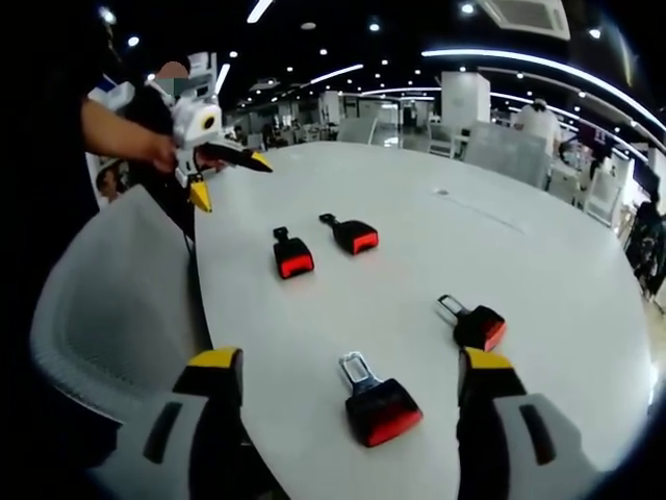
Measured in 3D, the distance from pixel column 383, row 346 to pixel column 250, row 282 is 0.20 meters.
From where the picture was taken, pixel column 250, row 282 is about 0.30 meters away.
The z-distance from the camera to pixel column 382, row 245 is 0.36 meters.
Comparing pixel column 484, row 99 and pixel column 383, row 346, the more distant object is pixel column 484, row 99.
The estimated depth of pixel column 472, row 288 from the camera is 0.27 meters.
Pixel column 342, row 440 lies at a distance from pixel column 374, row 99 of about 6.66 meters.
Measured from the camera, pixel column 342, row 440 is 0.13 meters away.
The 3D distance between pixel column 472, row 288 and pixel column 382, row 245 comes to 0.16 meters.
